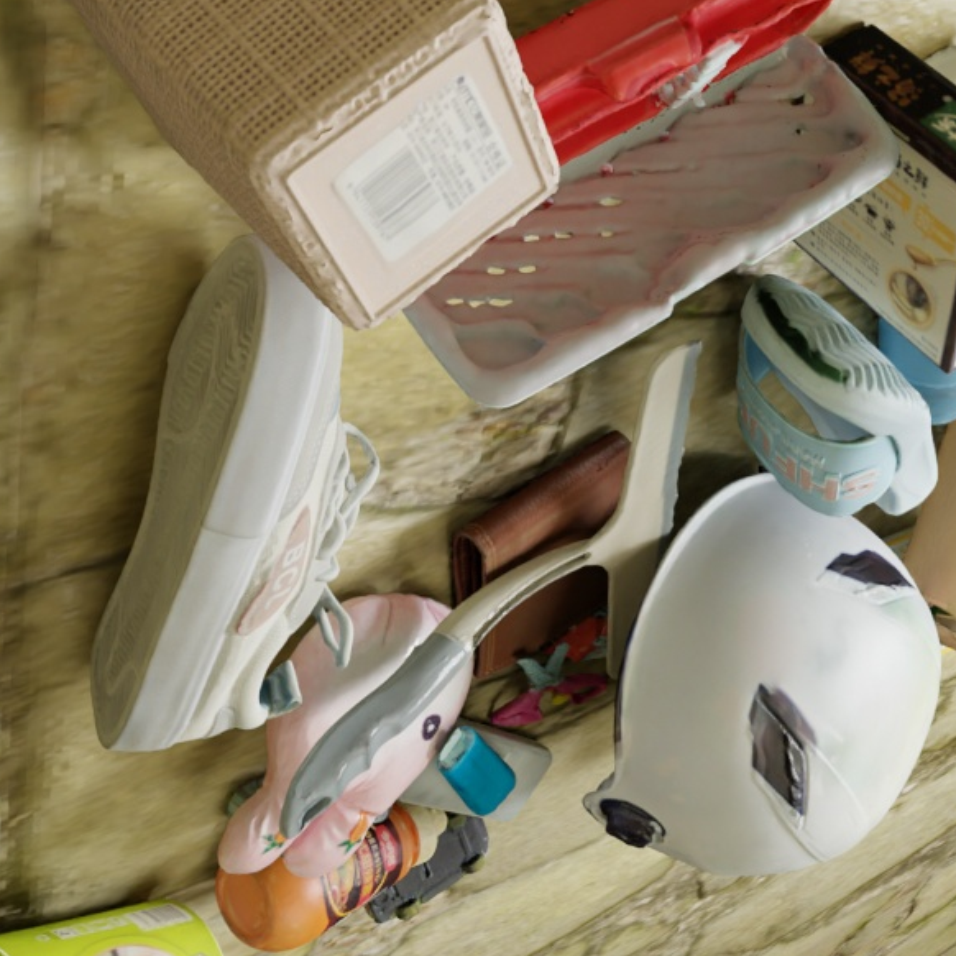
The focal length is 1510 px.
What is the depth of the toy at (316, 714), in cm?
73.2
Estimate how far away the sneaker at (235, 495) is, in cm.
56.7
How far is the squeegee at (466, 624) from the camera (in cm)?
69.1
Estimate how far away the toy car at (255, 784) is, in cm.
79.1
